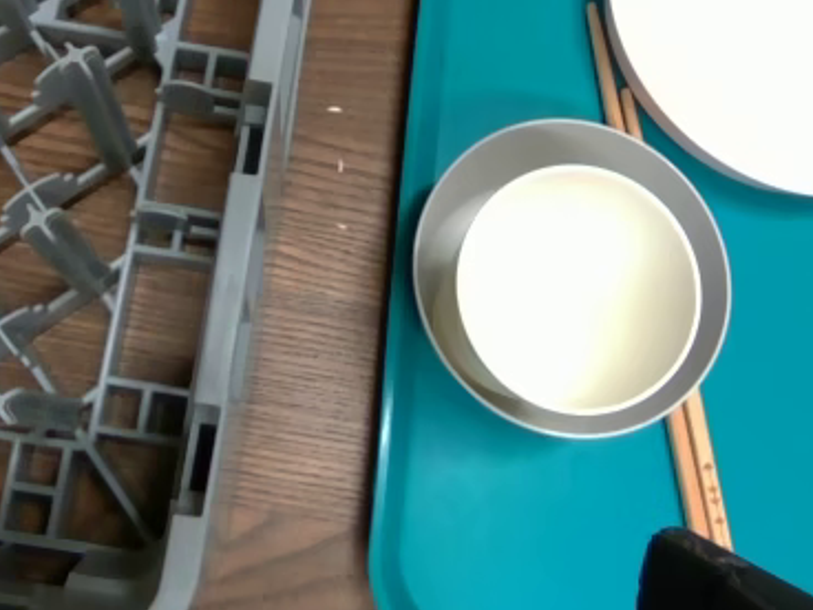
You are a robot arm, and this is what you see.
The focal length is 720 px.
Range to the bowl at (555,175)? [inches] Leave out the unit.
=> 8.8
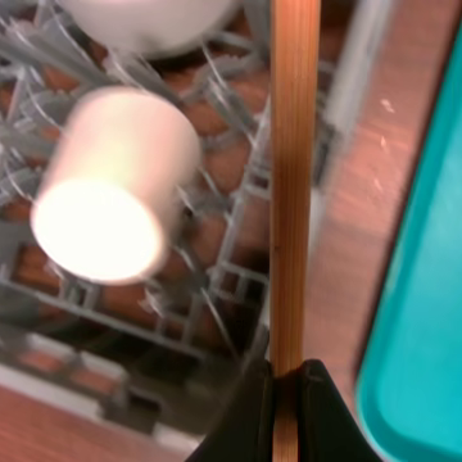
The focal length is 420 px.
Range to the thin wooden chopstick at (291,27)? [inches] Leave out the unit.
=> 2.6
